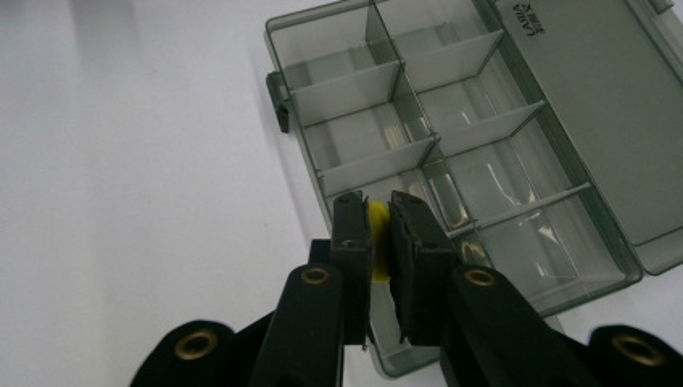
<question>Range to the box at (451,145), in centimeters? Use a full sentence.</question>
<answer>The estimated depth of the box at (451,145) from the camera is 19.8 centimeters.</answer>
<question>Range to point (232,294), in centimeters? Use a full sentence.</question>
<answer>The estimated depth of point (232,294) from the camera is 19.6 centimeters.</answer>
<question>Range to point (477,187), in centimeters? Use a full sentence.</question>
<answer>The estimated depth of point (477,187) from the camera is 21.2 centimeters.</answer>
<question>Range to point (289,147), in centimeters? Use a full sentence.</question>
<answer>The estimated depth of point (289,147) from the camera is 22.0 centimeters.</answer>
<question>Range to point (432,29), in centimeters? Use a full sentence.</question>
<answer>The estimated depth of point (432,29) from the camera is 24.2 centimeters.</answer>
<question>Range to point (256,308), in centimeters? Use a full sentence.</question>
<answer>The estimated depth of point (256,308) from the camera is 19.4 centimeters.</answer>
